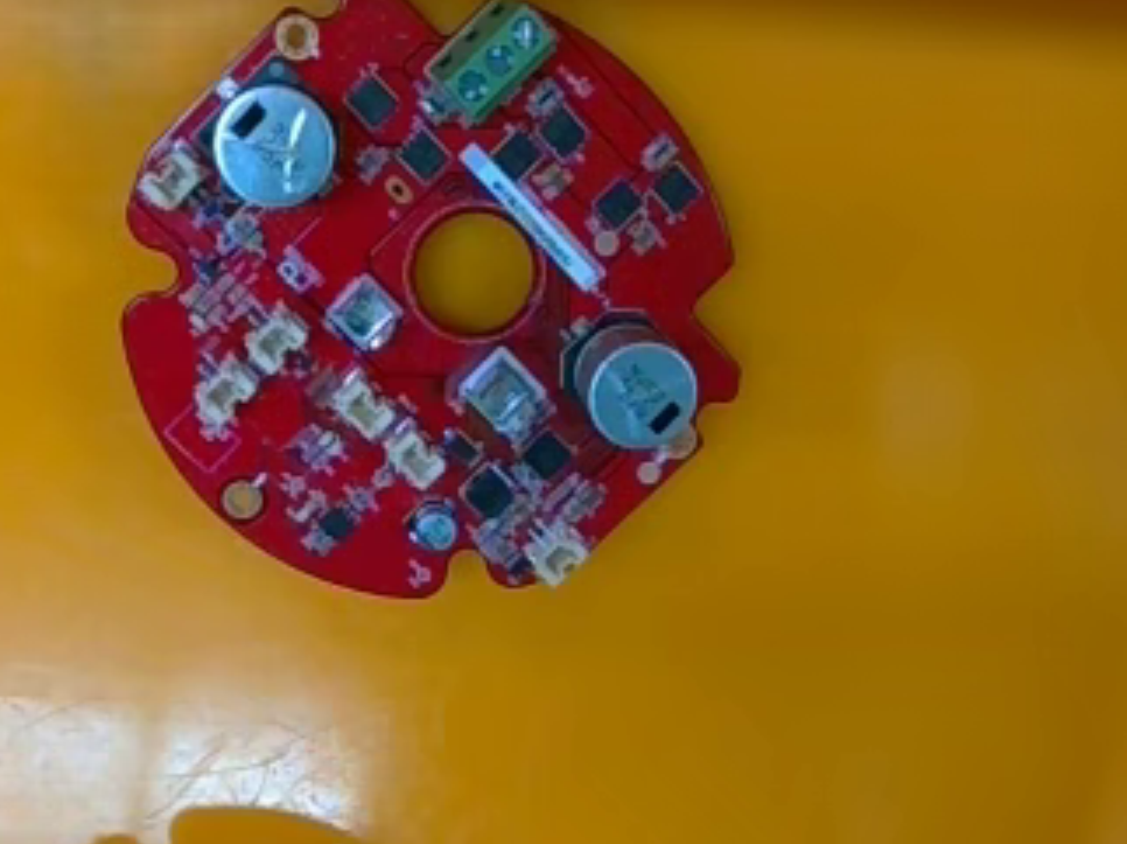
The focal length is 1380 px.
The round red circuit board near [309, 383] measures 9.1 centimeters across.
